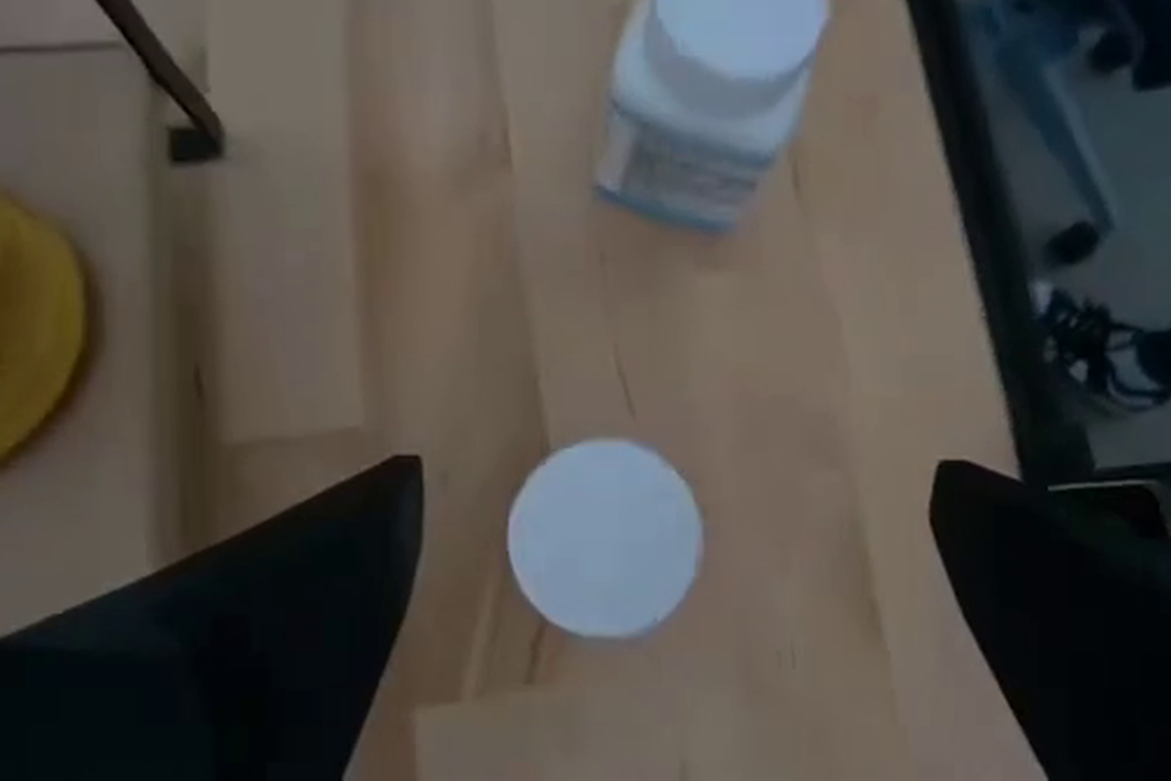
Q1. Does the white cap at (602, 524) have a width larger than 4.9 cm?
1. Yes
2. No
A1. 2. No

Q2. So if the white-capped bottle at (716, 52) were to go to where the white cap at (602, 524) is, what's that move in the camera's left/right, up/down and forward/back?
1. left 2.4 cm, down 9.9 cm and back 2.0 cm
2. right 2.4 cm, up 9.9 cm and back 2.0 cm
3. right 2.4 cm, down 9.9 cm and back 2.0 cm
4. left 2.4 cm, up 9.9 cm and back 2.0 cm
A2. 1. left 2.4 cm, down 9.9 cm and back 2.0 cm

